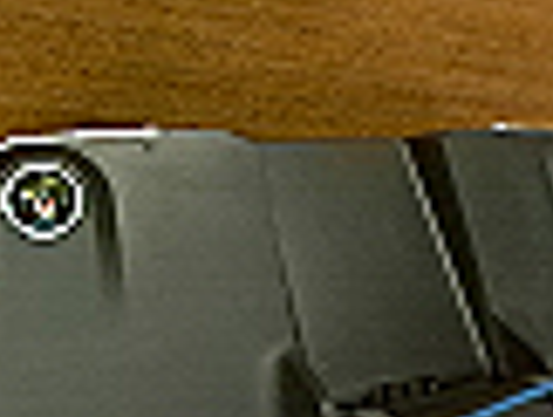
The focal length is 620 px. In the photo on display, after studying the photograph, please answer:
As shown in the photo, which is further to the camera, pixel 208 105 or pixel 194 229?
pixel 208 105

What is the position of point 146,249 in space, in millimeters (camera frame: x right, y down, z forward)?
(-96, 31, 467)

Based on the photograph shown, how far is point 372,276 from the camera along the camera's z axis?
1.823 feet

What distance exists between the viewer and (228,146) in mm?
521

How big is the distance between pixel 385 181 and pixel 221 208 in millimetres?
194

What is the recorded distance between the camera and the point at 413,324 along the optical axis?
1.796ft

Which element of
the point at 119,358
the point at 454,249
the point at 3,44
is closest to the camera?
the point at 119,358

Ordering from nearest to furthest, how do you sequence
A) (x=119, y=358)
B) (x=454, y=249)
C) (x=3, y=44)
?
(x=119, y=358)
(x=454, y=249)
(x=3, y=44)

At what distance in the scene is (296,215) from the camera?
22.12 inches

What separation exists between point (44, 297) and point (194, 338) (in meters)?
0.11

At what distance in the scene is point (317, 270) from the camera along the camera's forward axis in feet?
1.77

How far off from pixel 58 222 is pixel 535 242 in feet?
1.42

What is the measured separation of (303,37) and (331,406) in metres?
0.50

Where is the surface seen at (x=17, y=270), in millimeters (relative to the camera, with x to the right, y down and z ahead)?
(-178, 43, 433)

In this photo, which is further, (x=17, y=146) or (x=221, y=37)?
(x=221, y=37)

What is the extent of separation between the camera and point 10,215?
438 mm

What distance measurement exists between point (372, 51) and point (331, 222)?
0.978ft

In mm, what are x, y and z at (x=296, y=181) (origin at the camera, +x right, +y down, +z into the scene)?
(20, -25, 584)

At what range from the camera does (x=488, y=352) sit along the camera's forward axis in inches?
21.45

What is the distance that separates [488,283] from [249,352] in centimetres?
23.5

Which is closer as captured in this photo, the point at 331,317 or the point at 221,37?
the point at 331,317

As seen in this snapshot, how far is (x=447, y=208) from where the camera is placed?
23.27 inches

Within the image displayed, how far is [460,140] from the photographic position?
60.7 centimetres
